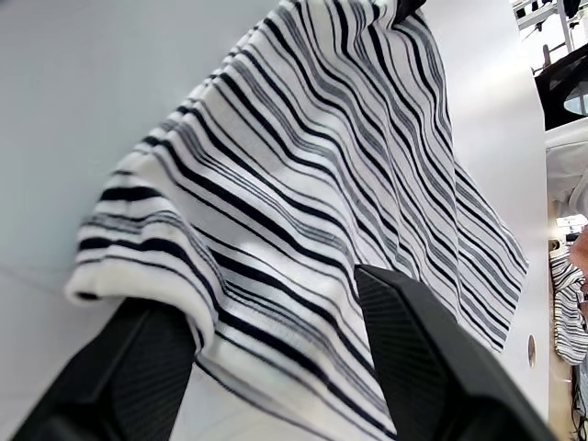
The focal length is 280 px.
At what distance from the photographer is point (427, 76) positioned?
0.17 m

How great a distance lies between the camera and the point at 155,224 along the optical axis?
74mm

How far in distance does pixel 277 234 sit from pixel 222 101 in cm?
4.8

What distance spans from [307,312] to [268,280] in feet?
0.06

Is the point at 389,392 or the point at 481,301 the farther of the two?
the point at 481,301

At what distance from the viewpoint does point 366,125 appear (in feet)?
0.46

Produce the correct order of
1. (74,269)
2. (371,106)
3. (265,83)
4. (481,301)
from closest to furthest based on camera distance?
(74,269), (265,83), (371,106), (481,301)

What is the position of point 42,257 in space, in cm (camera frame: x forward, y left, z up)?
(7.1, 6.3, -0.4)

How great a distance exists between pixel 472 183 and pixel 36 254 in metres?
0.24

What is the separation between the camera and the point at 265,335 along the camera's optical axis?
0.09 meters

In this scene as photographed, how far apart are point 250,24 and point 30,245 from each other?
0.362ft

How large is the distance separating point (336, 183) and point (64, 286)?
0.321 feet

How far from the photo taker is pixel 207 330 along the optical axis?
7.8 cm

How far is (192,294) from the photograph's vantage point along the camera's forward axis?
7.3 centimetres

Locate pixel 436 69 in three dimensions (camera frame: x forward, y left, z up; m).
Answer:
(0.167, -0.087, 0.103)

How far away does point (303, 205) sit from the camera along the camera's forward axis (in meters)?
0.11

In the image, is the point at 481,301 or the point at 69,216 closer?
the point at 69,216

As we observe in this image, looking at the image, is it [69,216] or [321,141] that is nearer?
[69,216]

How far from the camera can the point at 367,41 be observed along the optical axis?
0.14 meters

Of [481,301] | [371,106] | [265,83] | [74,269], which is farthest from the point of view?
[481,301]

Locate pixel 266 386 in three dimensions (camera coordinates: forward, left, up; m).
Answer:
(0.092, 0.008, -0.048)

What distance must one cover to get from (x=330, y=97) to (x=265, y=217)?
6.6 cm

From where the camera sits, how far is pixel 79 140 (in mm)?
76
